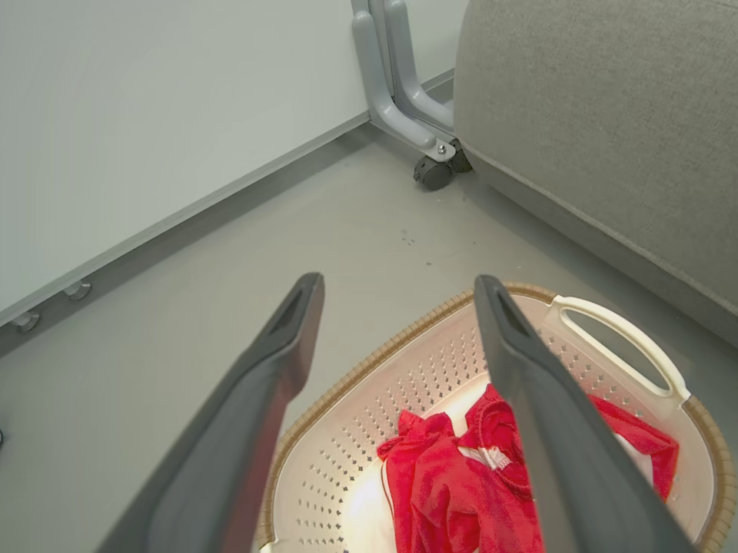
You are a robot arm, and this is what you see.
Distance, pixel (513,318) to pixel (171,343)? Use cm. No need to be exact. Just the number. 56
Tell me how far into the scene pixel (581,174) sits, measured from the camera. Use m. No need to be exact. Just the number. 0.37
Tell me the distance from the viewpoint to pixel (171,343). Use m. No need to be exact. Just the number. 0.54
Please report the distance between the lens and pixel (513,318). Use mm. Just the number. 85
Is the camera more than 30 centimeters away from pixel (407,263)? Yes.
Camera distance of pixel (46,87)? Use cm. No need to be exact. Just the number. 41
